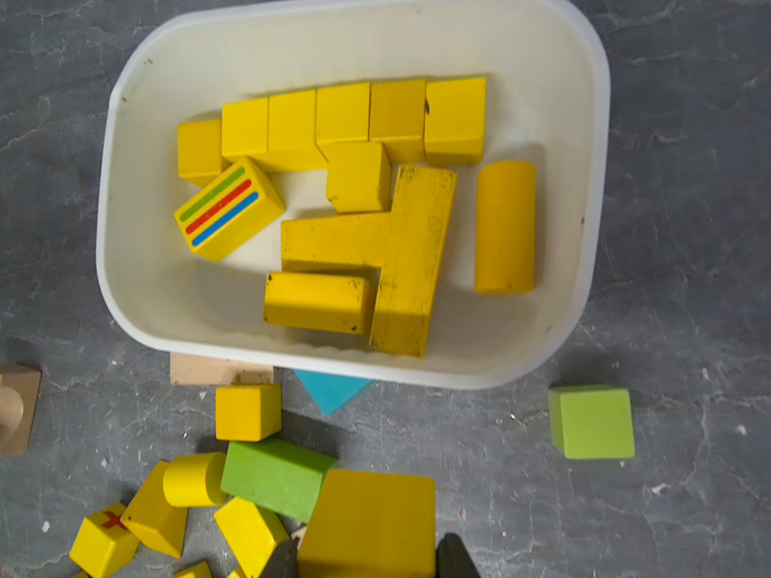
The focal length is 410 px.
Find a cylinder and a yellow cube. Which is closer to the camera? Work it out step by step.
Cylinder: pixel (505, 226), depth: about 20.7 cm
Yellow cube: pixel (105, 540), depth: about 25.9 cm
Depths: 20.7 < 25.9
Answer: cylinder
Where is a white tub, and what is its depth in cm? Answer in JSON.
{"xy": [567, 180], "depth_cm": 18.7}
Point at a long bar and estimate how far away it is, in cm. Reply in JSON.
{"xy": [411, 263], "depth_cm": 21.6}
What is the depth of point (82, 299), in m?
0.304
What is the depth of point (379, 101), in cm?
22.4
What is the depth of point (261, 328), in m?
0.258
